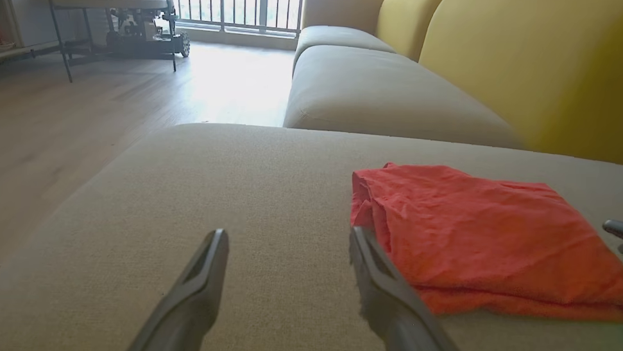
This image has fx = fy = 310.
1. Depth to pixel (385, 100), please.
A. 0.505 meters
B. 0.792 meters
B
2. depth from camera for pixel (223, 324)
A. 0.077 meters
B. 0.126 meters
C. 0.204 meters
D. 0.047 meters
C
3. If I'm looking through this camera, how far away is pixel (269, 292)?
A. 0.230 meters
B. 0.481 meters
A
